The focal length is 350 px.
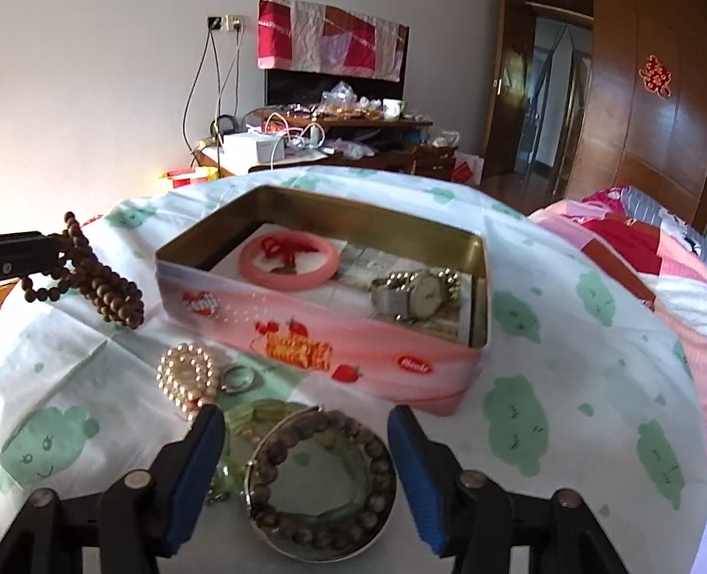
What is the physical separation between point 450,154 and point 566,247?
1806 millimetres

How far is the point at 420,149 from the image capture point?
5.822 ft

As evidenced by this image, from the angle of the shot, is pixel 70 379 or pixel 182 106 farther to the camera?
pixel 182 106

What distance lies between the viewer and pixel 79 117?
3.113 ft

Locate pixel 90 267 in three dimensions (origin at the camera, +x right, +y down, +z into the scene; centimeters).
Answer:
(-13.7, -1.4, 14.6)

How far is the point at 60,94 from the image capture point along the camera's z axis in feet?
2.751

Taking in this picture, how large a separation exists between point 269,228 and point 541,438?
0.273 meters

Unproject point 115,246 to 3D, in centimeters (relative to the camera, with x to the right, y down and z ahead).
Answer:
(-20.3, -4.1, 25.0)

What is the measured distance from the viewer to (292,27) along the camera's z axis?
1.200 m

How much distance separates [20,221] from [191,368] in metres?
1.526

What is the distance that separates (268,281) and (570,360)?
9.01 inches

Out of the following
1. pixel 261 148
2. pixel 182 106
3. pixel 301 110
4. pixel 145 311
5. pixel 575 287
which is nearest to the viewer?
pixel 145 311

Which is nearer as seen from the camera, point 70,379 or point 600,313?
point 70,379

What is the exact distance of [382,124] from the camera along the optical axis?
146.8 centimetres

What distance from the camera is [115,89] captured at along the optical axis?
3.274ft

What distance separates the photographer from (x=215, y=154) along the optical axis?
4.283ft

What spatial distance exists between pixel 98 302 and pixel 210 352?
0.236ft

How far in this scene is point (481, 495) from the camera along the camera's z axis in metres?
0.067

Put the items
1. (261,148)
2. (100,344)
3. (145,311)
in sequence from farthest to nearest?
(261,148), (145,311), (100,344)

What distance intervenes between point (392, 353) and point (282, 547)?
0.097 m

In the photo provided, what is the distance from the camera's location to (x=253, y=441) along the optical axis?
4.99 inches

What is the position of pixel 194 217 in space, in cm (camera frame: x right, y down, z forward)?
(-15.6, -7.3, 31.9)

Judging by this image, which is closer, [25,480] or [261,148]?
[25,480]
